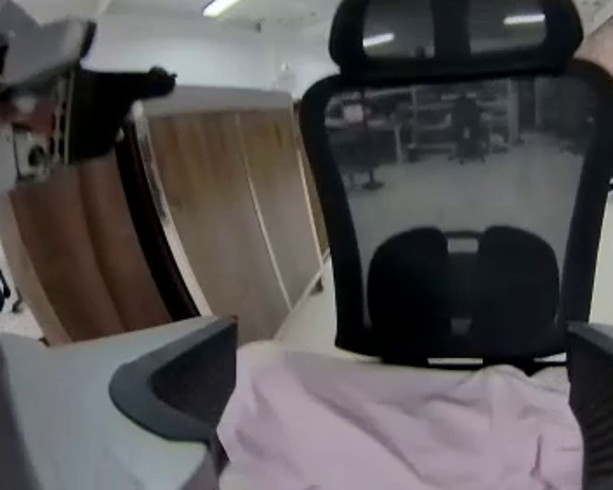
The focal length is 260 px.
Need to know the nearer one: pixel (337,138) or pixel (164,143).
pixel (337,138)
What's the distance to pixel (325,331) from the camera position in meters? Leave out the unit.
1.302
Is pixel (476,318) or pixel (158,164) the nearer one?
pixel (476,318)
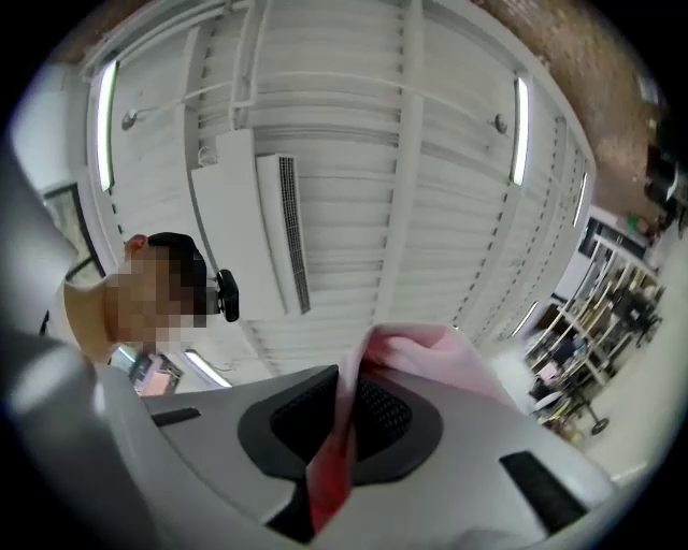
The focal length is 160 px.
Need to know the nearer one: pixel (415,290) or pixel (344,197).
pixel (344,197)
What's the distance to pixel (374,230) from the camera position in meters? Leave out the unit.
1.583
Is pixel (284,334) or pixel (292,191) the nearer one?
pixel (292,191)
